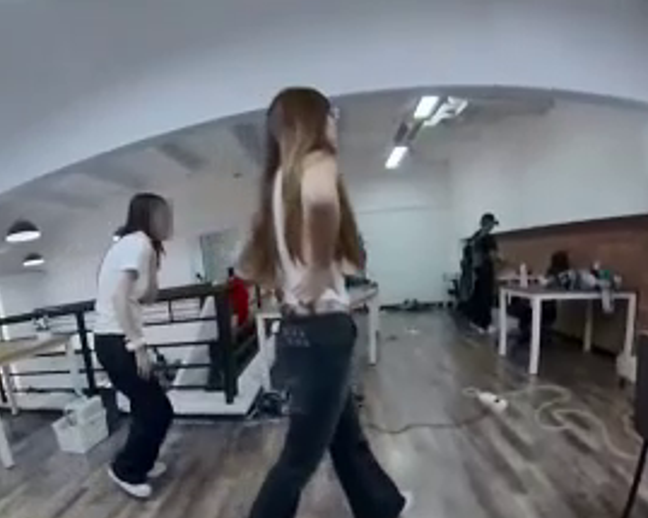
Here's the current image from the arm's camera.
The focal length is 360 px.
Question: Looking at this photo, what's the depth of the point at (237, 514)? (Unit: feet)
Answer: ~4 feet

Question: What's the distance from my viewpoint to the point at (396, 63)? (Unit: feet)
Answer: ~9 feet

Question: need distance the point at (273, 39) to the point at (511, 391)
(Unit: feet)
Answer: ~11 feet

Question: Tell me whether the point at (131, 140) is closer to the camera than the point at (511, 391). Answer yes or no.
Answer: Yes

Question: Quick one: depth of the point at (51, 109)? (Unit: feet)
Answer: ~8 feet

